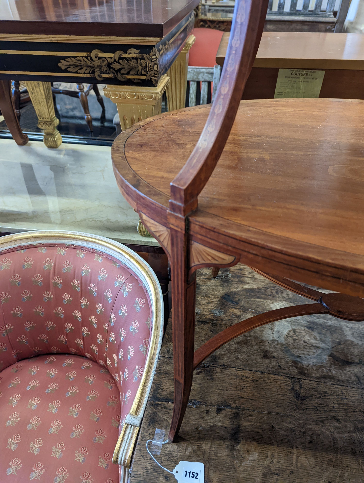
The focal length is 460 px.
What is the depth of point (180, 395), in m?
1.494
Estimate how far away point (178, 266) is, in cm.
120.4
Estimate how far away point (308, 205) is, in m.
1.163
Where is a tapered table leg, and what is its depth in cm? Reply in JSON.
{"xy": [182, 325], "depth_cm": 131.2}
